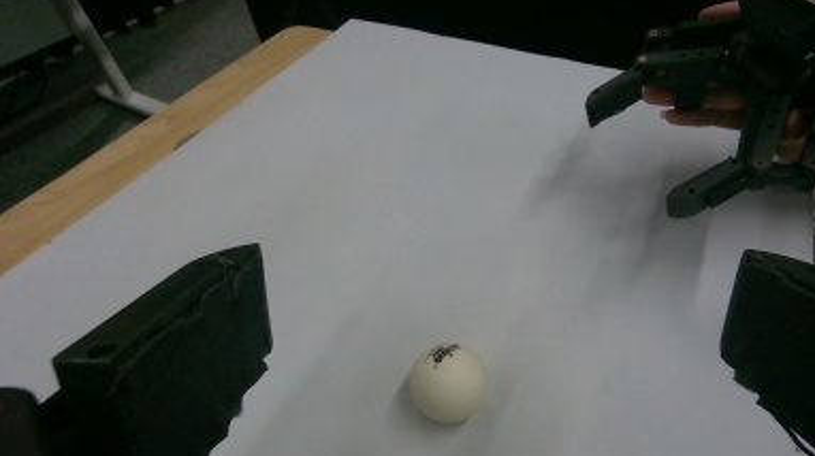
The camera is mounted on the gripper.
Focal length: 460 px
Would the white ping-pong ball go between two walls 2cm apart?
no
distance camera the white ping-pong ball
22.3cm
